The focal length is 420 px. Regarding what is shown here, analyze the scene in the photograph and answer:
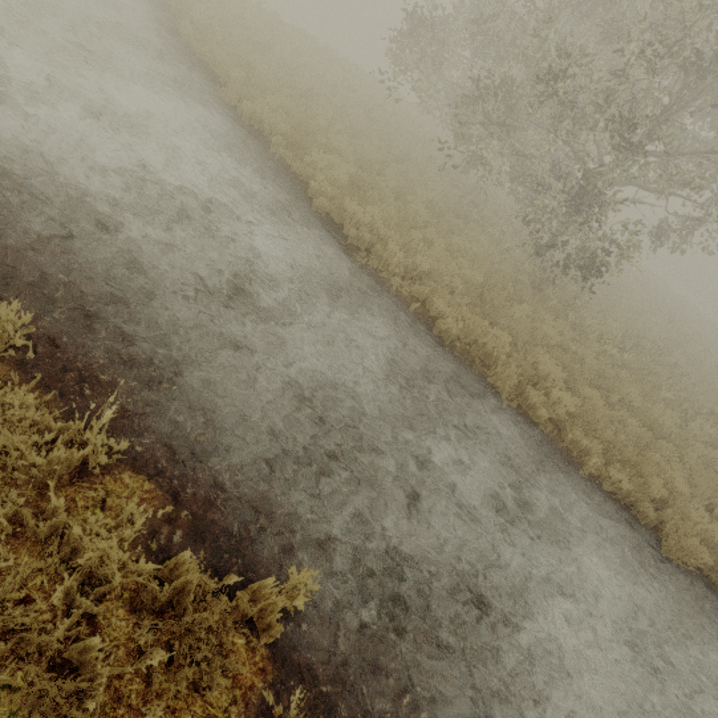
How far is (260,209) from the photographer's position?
7845mm

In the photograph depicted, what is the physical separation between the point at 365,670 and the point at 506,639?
6.12 feet

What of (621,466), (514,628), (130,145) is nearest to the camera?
(514,628)

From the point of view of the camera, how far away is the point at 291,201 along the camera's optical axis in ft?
28.7

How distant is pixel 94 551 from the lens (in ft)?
8.73

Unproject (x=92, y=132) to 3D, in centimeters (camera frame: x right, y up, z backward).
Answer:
(-430, 365, -644)

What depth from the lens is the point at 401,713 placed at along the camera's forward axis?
11.5ft

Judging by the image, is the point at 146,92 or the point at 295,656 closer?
the point at 295,656

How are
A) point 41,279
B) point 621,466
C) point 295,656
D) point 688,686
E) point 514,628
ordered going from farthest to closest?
point 621,466 → point 688,686 → point 514,628 → point 41,279 → point 295,656

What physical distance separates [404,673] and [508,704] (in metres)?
1.21

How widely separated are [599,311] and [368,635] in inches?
594

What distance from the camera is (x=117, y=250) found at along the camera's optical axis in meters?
5.00

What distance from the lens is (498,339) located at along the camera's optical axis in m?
8.77

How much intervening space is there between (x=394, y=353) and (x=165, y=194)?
4.46m

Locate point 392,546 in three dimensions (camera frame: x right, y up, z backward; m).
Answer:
(0.33, -1.93, -4.52)

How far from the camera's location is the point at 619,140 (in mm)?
10406

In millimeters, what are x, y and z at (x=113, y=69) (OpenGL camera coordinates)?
(-5176, 6096, -8396)

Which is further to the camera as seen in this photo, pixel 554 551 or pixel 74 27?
pixel 74 27

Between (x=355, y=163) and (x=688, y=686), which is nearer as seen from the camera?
(x=688, y=686)

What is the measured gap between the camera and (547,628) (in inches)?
199

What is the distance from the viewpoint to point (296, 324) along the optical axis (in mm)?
6100

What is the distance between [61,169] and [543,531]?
27.2 ft

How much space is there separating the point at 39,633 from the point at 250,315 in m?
3.88
